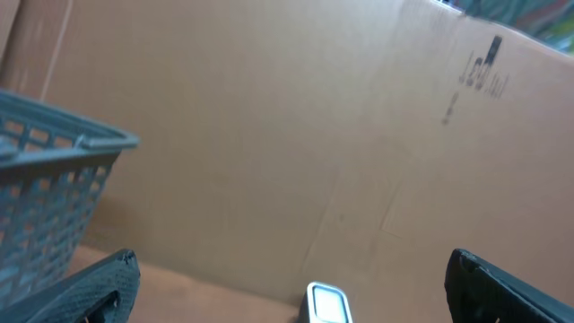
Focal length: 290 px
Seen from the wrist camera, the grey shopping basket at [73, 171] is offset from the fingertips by 8 inches to the left.
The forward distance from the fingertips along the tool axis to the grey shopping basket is 7 inches.
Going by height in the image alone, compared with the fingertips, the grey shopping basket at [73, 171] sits higher.
